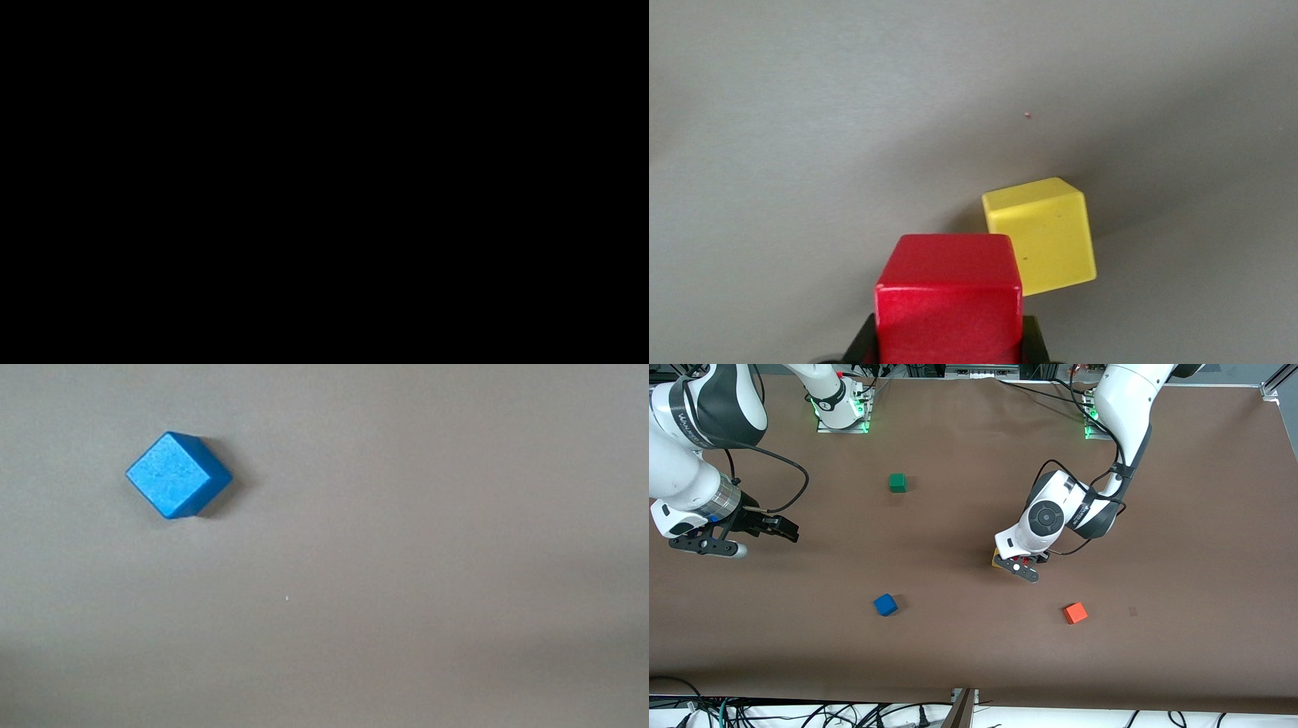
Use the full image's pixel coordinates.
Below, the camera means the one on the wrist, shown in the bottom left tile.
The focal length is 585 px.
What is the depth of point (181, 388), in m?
0.477
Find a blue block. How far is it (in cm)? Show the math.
Location: (178, 474)
Edges: (149, 503), (209, 447)
Size in pixels = √((209 - 149)² + (503 - 447)²) = 82 px
Physical size ≈ 6.6 cm
Distance = focal length · physical size / size in pixels = 585 · 6.6 / 82 = 47.1 cm
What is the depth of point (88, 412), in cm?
48.1
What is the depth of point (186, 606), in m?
0.500
